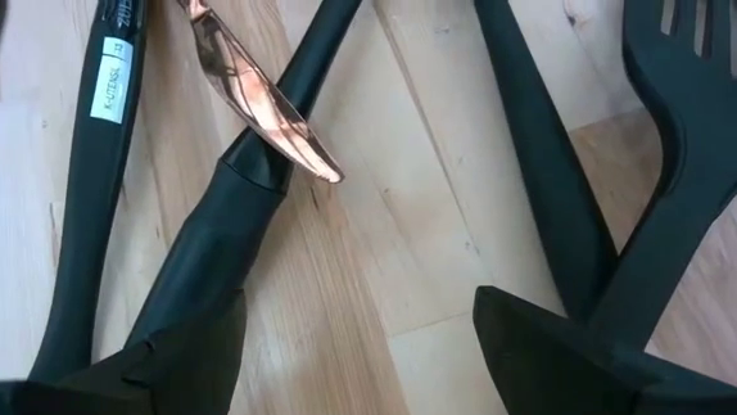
Which horizontal and vertical shift centers the end effector on the black handle? Answer: Translate 4.8 centimetres to the left and 0.2 centimetres up.
Would you say the copper-coloured knife is left or right of the gripper? Answer: That's left.
What distance separates the black handle from the camera? Answer: Estimated at 15.2 centimetres.
How far is it, along the gripper's heading, from the fingertips to the copper-coloured knife? Answer: The copper-coloured knife: 6.9 centimetres.
